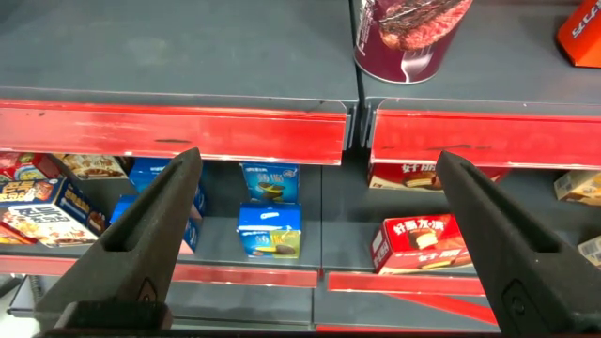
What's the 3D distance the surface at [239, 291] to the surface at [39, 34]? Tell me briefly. roughly 21.7 inches
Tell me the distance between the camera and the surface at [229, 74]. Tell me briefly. 9.0 inches or so.
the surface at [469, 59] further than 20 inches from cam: Nope
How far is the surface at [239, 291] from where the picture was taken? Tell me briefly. Around 25.6 inches.
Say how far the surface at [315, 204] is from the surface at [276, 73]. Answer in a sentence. They're about 15.3 inches apart.
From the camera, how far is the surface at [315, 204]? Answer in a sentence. Its depth is about 23.0 inches.
